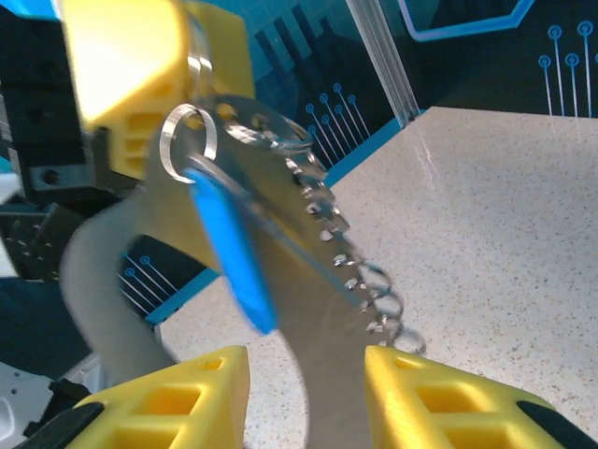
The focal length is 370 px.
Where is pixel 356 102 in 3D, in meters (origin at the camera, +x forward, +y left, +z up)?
(0.786, -0.121, 0.271)

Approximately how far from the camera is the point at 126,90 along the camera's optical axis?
0.09 metres

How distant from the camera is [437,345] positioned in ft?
1.24

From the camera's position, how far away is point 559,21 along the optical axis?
1.518 ft

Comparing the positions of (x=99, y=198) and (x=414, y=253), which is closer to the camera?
(x=99, y=198)

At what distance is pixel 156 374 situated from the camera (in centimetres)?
7.5

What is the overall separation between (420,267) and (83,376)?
63.8cm

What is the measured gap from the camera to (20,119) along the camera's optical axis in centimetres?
13.4

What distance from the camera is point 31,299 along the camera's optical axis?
65.2 cm

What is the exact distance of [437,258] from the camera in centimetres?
46.0

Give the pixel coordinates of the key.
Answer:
(234, 248)

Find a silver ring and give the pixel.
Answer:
(164,140)

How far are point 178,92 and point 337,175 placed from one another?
0.70 m

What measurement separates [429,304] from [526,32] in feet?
1.33

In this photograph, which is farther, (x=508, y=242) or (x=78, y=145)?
(x=508, y=242)

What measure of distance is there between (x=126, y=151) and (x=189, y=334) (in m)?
0.56

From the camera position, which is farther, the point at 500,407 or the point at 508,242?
the point at 508,242

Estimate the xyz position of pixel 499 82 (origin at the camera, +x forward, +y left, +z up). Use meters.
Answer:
(0.593, -0.326, 0.238)

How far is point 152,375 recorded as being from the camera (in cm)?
7.5
